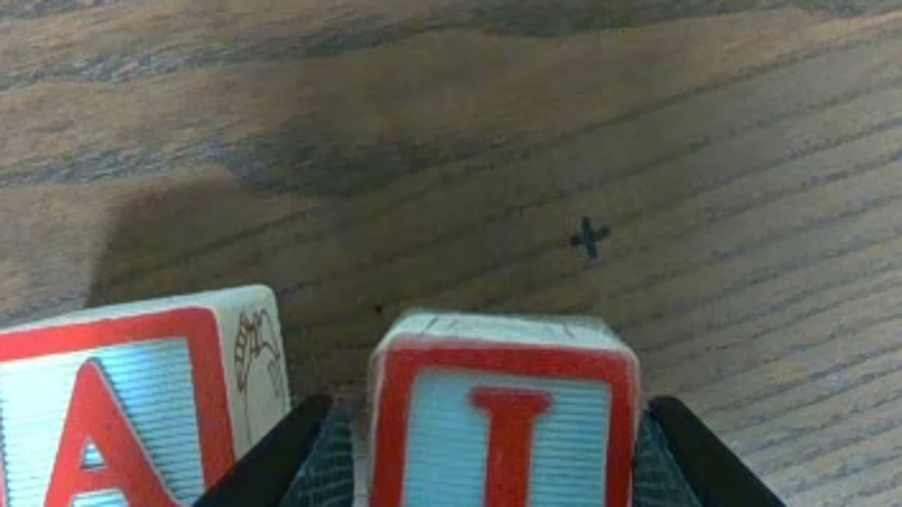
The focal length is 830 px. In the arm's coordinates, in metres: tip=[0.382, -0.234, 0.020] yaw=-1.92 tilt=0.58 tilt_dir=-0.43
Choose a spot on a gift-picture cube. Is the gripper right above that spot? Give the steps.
Gift-picture cube: pixel (505, 391)
Where the gripper would land: (478, 438)
Error right in the picture ≈ 0.003 m
Error up in the picture ≈ 0.006 m
Picture right, in the arm's axes = (cos(yaw), sin(yaw)) = (cos(-1.92), sin(-1.92)) = (-0.342, -0.940)
Picture up, in the arm's axes = (-sin(yaw), cos(yaw)) = (0.940, -0.342)
Move = error right · picture right + error up · picture up = 0.003 · (-0.342, -0.940) + 0.006 · (0.940, -0.342) = (0.005, -0.005) m
New position = tip + move = (0.382, -0.234) + (0.005, -0.005) = (0.387, -0.239) m
Length of the move = √(0.005² + (-0.005)²) = 0.007 m
Lined up (within 0.02 m)? 0.007 < 0.02, so yes
